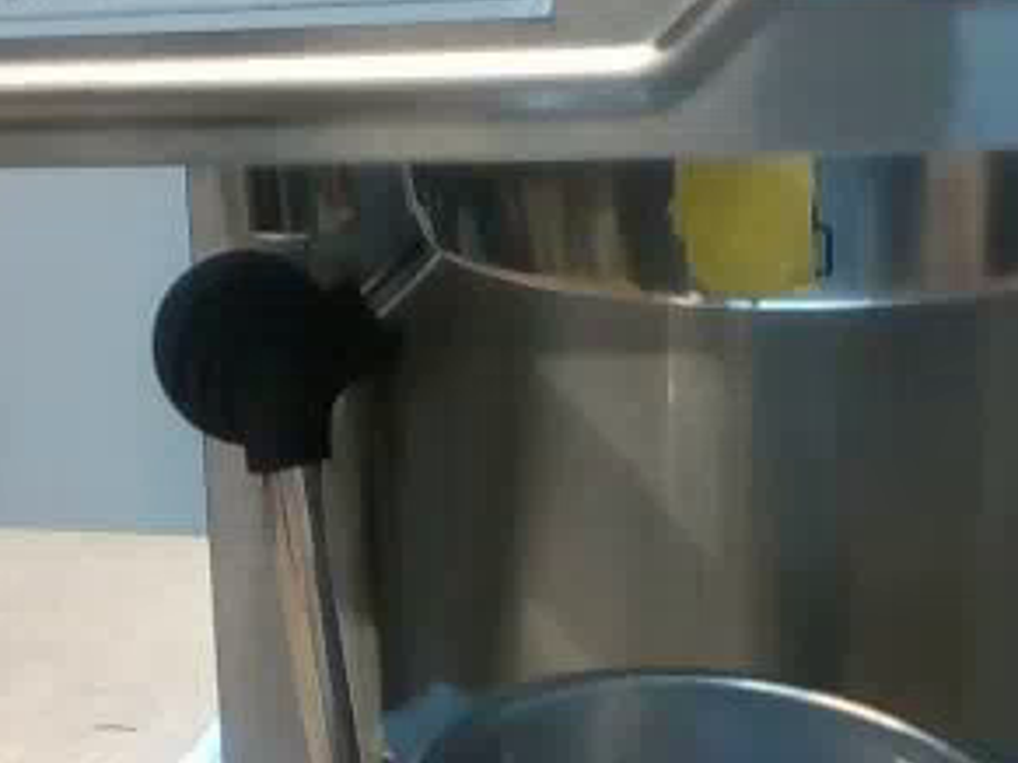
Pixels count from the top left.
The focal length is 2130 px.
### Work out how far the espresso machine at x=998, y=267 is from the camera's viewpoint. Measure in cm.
About 18.9 cm

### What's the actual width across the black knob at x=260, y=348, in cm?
About 2.7 cm

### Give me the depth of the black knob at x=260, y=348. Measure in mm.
About 293 mm

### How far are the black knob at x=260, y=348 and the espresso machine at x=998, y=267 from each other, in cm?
About 13.1 cm

